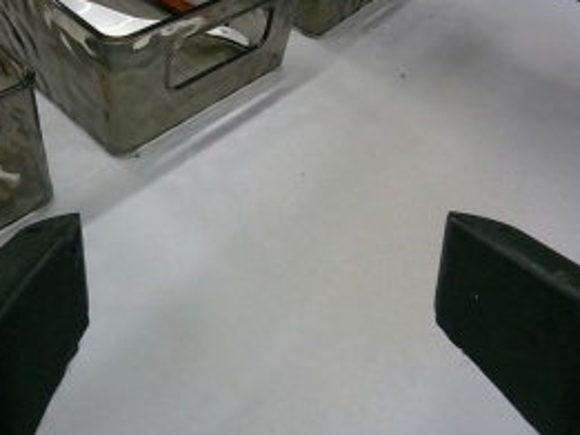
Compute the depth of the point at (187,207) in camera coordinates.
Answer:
The depth is 25.1 centimetres.
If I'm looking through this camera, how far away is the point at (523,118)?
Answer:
About 36.9 centimetres.
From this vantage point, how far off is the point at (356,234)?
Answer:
26.7 centimetres or so.
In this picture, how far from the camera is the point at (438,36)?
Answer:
Its depth is about 41.7 centimetres.
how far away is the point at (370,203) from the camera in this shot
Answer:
Depth: 28.4 centimetres.
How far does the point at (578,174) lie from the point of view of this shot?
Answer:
About 34.3 centimetres.
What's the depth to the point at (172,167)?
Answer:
26.6 centimetres, roughly.
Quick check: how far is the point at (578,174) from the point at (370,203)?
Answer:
Just about 15.7 centimetres.
